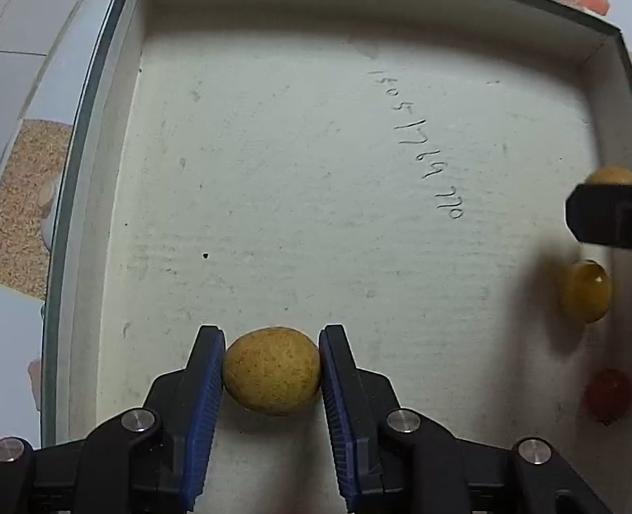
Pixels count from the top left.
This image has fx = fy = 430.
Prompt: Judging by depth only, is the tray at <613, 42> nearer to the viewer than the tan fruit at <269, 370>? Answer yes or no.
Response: No

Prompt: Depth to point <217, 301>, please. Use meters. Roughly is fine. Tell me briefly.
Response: The camera is separated from point <217, 301> by 0.14 m.

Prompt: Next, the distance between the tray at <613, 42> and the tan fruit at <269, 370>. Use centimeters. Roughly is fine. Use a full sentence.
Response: The real-world distance between the tray at <613, 42> and the tan fruit at <269, 370> is approximately 20 cm.

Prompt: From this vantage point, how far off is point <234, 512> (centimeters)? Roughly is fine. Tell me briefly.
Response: The camera sees point <234, 512> at a depth of 13 cm.

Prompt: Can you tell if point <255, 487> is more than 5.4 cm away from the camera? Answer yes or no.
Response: Yes

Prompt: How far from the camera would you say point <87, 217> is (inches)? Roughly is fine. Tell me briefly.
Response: Point <87, 217> is at a depth of 5 in.

